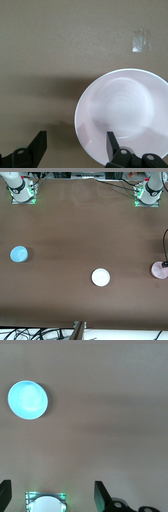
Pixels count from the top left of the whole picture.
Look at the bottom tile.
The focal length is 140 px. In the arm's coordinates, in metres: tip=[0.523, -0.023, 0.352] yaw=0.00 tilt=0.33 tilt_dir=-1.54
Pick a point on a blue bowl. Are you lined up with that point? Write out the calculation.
Blue bowl: at (28, 399)
Spot straight below the gripper: (58, 405)
Offset right in the image ≈ -0.101 m
Offset up in the image ≈ 0.020 m
Image right, in the arm's axes = (cos(yaw), sin(yaw)) = (cos(0.00), sin(0.00)) = (1.000, 0.000)
Image up, in the arm's axes = (-sin(yaw), cos(yaw)) = (0.000, 1.000)
Move = offset right × image right + offset up × image up = -0.101 × (1.000, 0.000) + 0.020 × (0.000, 1.000) = (-0.101, 0.020) m
New position = tip + move = (0.523, -0.023) + (-0.101, 0.020) = (0.422, -0.003) m
Length of the move = √((-0.101)² + 0.020²) = 0.103 m
Lined up (within 0.02 m)? 0.103 ≥ 0.02, so no
